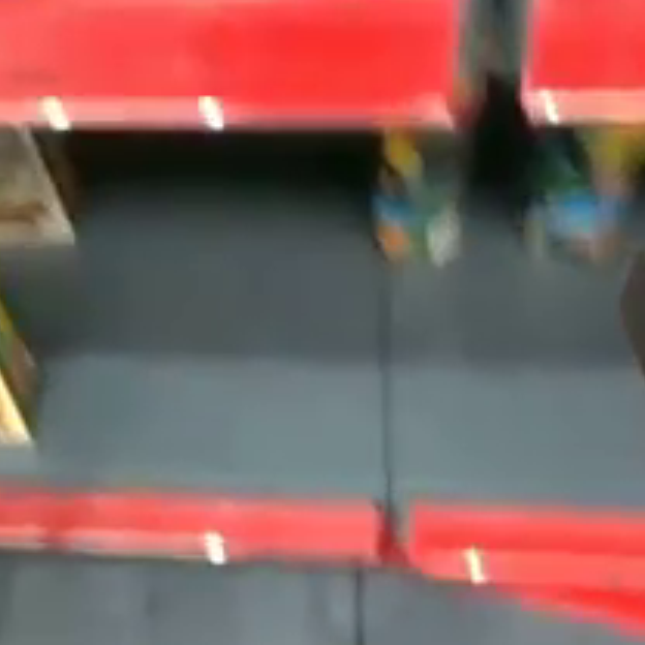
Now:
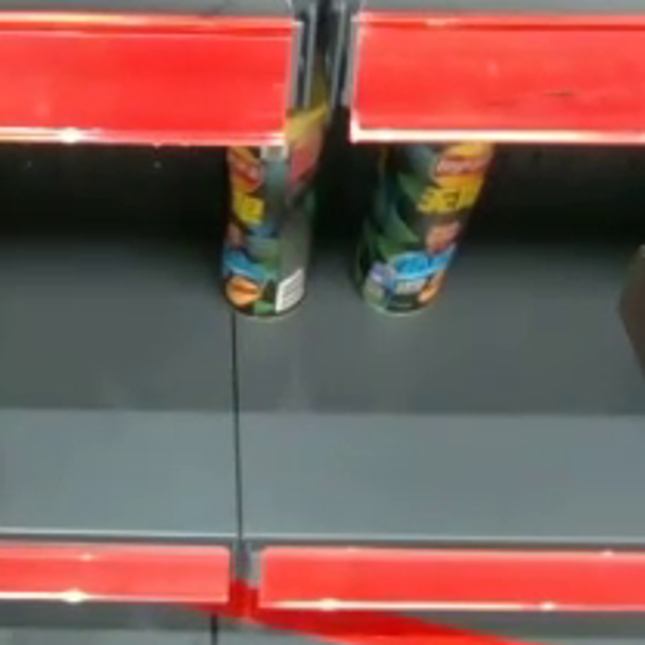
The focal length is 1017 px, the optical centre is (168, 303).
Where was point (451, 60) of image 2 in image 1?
[641, 22]
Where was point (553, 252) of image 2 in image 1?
out of view
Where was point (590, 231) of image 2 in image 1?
out of view
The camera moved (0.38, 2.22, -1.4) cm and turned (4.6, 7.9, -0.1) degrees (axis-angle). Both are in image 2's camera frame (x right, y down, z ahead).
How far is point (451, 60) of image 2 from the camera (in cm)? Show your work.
Match in image 1: (641, 22)
Lens distortion: small
Without the rotation = (641, 22) rotated by (-4.6, -7.9, 0.1) degrees = (473, 121)
Shift in y = 121 - 60 = 61 px
Pixels from centre = 121 - 303 = -182 px
Depth = (focal length * move down - pixels from centre * move ahead) / shift = (1017 * 2.22 - (-182) * (-1.4)) / 61 = (2257.74 - 254.8) / 61 = 2002.94 / 61 = 32.8 cm
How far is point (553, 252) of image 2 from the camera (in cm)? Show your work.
Match in image 1: out of view, so can't triangulate
Depth by eye: about 74.1 cm
